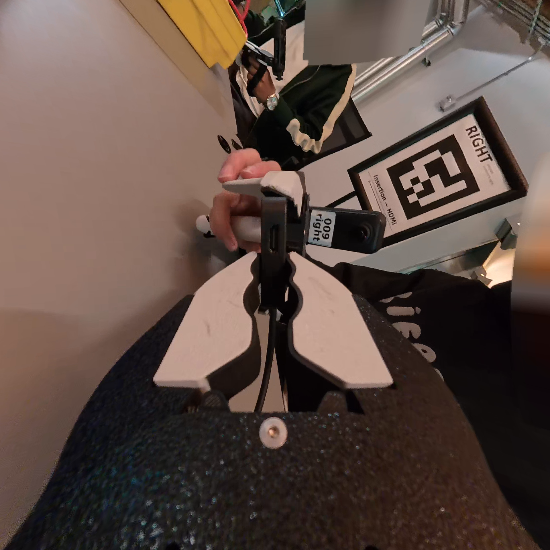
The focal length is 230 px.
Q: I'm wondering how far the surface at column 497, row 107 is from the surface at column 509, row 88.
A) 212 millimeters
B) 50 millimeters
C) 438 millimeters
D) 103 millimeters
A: A
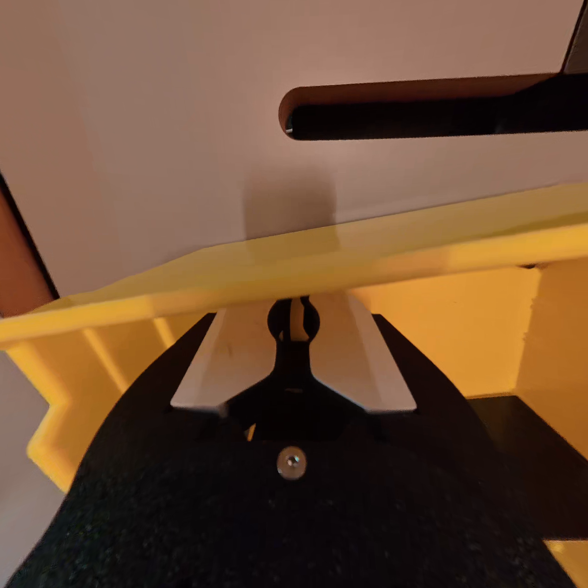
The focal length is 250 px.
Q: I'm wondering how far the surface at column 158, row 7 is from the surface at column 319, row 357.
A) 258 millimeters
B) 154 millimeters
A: B
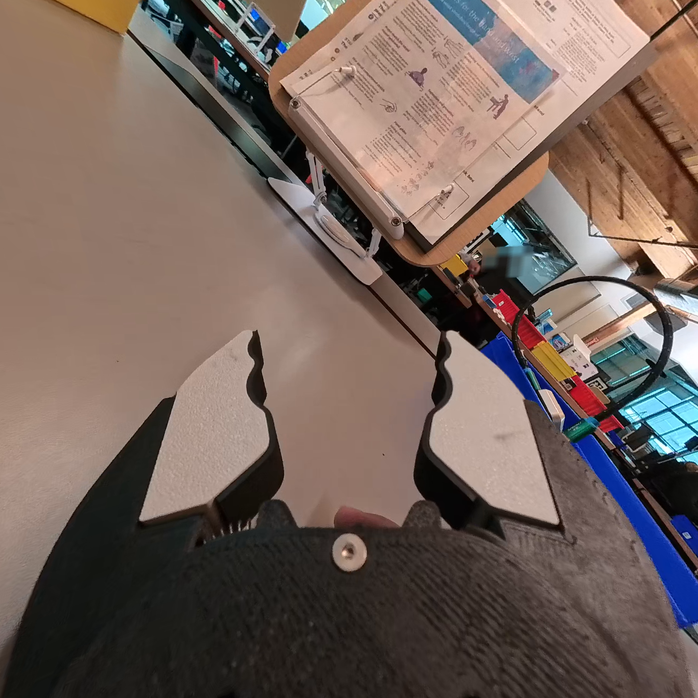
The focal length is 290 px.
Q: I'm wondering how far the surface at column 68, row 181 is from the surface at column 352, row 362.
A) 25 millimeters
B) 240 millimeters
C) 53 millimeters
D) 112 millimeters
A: B
